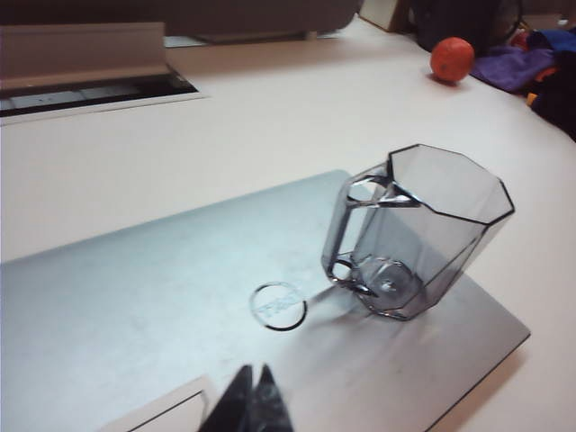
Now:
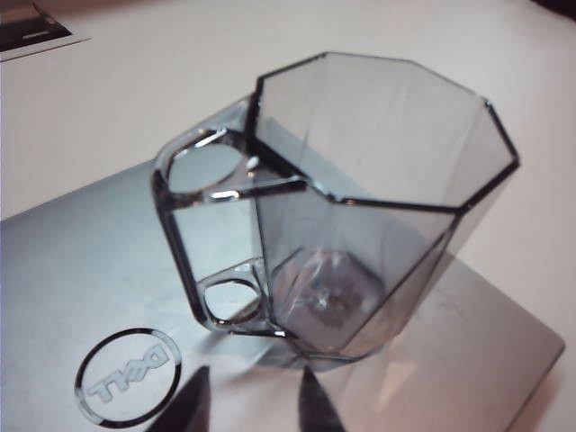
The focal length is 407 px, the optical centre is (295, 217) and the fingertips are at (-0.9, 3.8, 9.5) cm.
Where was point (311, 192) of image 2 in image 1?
[423, 207]
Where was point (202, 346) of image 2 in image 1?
[315, 298]
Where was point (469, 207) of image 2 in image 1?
[491, 224]
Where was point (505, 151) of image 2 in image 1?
[508, 204]
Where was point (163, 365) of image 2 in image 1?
[297, 304]
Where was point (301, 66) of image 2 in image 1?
[408, 149]
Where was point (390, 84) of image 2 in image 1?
[449, 164]
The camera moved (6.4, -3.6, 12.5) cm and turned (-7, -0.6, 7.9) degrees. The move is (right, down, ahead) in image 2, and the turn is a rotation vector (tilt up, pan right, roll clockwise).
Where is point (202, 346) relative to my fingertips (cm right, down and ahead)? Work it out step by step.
Same point in image 1: (315, 298)
Lens distortion: small
Corrected for the turn = (315, 298) rotated by (7, 0.6, -7.9) degrees = (326, 244)
Parallax in x = 326 - 202 = 124 px
Pixels from centre = 326 - 295 = 31 px
Depth = (focal length * move right - pixels from centre * move ahead) / parallax = (407 * 6.4 - 31 * 12.5) / 124 = (2604.8 - 387.5) / 124 = 2217.3 / 124 = 17.9 cm
Right of the camera = (x - centre x) * depth / focal length = (202 - 295) * 17.9 / 407 = -4.1 cm
Down from the camera = (y - centre y) * depth / focal length = (346 - 217) * 17.9 / 407 = 5.7 cm
From the fingertips = (right, down, depth) - fingertips = (-4.1, 5.7, 17.9) - (-0.9, 3.8, 9.5) = (-3.2, 1.9, 8.4) cm
Between the fingers? no
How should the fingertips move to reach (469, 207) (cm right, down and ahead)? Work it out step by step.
Same point in image 1: (491, 224)
Lens distortion: small
Corrected for the turn = (491, 224) rotated by (7, 0.6, -7.9) degrees = (494, 146)
Parallax in y = 146 - 207 = -61 px
Pixels from centre = 146 - 217 = -71 px
Depth = (focal length * move down - pixels from centre * move ahead) / parallax = (407 * (-3.6) - (-71) * 12.5) / (-61) = (-1465.2 - (-887.5)) / (-61) = -577.7 / (-61) = 9.5 cm
Right of the camera = (x - centre x) * depth / focal length = (469 - 295) * 9.5 / 407 = 4.1 cm
Down from the camera = (y - centre y) * depth / focal length = (207 - 217) * 9.5 / 407 = -0.2 cm
From the fingertips = (right, down, depth) - fingertips = (4.1, -0.2, 9.5) - (-0.9, 3.8, 9.5) = (5.0, -4.0, 0.0) cm
Between the fingers? no
